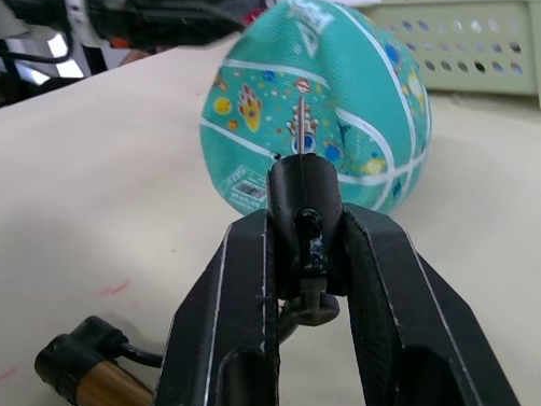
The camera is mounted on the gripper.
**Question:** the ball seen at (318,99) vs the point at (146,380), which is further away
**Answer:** The ball seen at (318,99)

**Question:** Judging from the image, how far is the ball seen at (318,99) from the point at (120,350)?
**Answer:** About 20 cm

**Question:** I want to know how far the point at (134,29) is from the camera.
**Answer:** About 28 cm

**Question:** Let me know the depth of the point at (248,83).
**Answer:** About 29 cm

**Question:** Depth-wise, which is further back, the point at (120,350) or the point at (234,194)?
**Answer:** The point at (234,194)

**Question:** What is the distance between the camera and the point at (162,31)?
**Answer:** About 28 cm

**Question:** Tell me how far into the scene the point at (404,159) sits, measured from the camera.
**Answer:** About 26 cm

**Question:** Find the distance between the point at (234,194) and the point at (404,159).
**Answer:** About 12 cm

